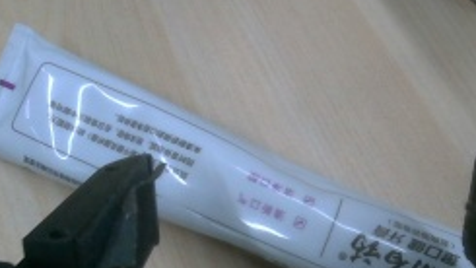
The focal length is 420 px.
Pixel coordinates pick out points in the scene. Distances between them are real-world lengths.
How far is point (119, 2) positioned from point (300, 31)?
0.253 ft

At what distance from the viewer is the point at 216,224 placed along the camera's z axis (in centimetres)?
11.9

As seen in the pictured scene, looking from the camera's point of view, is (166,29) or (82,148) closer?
(82,148)

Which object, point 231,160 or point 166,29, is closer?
point 231,160

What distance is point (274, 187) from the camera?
0.387 ft

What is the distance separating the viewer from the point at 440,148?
0.153 meters

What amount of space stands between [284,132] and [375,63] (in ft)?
0.166

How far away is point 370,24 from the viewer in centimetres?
17.9

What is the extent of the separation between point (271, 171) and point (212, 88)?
0.056 m

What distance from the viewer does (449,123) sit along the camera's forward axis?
0.158m

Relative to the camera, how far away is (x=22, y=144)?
0.465ft

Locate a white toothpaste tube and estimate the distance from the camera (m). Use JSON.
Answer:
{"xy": [249, 208], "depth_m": 0.117}

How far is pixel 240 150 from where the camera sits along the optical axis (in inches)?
5.02

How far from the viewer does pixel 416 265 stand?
10.5 cm

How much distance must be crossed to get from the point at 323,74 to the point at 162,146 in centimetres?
7.5

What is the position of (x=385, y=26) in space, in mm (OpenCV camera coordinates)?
(64, -46, 179)

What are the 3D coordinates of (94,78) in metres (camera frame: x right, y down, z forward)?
(-0.047, -0.018, 0.143)

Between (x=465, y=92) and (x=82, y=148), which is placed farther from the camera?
(x=465, y=92)
